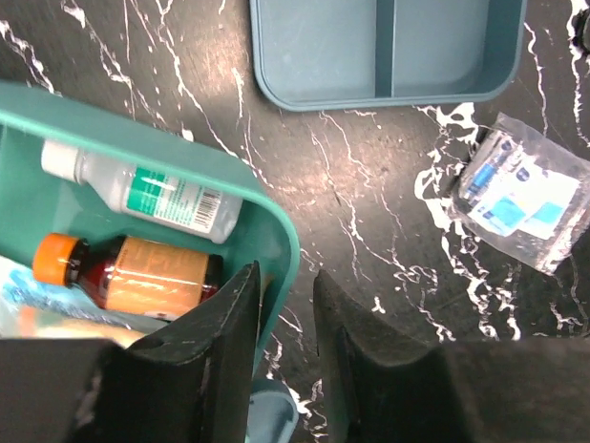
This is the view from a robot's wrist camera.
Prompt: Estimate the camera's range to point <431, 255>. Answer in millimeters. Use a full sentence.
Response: The camera's distance to point <431, 255> comes out to 283mm.

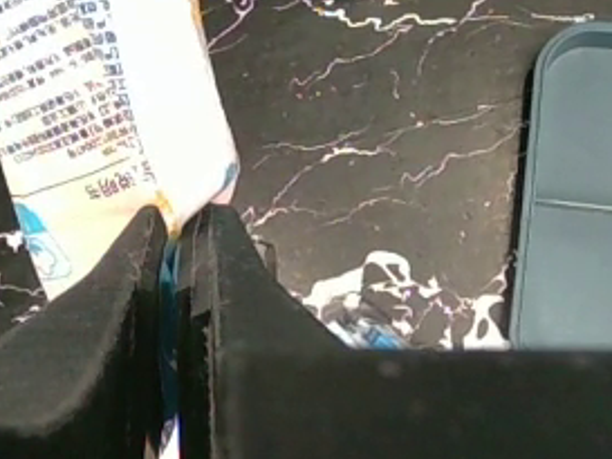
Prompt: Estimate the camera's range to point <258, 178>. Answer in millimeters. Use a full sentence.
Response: The camera's distance to point <258, 178> comes out to 431mm.

